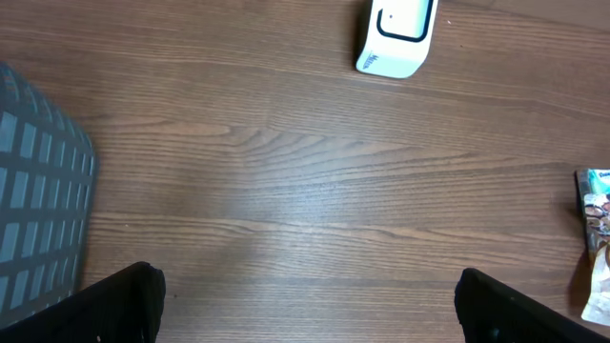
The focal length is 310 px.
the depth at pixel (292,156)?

0.427 meters

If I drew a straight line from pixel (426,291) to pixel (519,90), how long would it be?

0.366 meters

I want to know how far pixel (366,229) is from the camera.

0.433 meters

